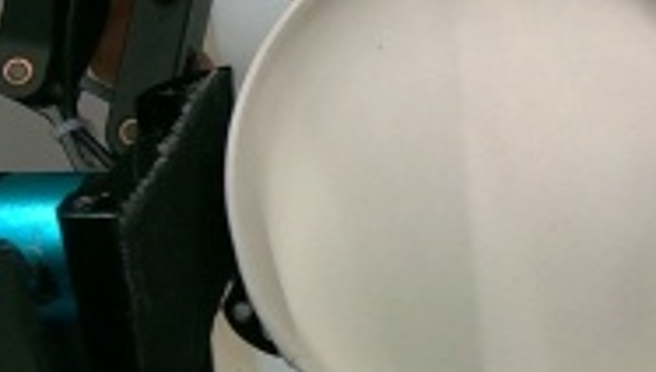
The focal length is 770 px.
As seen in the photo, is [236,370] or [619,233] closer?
[619,233]

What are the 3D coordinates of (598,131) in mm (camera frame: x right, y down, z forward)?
(32, -6, 86)

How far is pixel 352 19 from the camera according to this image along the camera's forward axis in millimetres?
91

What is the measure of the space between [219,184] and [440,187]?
0.094 ft

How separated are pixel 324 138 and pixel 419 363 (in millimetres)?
28

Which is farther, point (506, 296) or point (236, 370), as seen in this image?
point (236, 370)

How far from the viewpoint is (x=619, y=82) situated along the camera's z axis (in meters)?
0.087

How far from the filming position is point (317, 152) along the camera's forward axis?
8.9 centimetres

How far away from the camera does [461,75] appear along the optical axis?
88mm

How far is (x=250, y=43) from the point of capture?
0.369 m

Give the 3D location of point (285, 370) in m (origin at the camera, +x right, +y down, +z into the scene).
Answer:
(-0.013, 0.063, 0.265)

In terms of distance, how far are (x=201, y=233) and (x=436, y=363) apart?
0.031 metres

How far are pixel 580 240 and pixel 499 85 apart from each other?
0.066ft

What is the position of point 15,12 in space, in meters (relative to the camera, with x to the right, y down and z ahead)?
(-0.054, -0.030, 0.138)

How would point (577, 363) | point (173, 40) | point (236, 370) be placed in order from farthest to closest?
point (236, 370)
point (173, 40)
point (577, 363)

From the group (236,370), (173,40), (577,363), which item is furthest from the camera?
(236,370)

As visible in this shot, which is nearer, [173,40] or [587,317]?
[587,317]

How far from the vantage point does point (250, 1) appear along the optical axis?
39.0 cm

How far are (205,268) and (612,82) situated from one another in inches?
2.08

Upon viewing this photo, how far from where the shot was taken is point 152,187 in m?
0.082

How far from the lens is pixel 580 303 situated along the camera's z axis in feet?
0.273

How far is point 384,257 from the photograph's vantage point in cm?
8.6
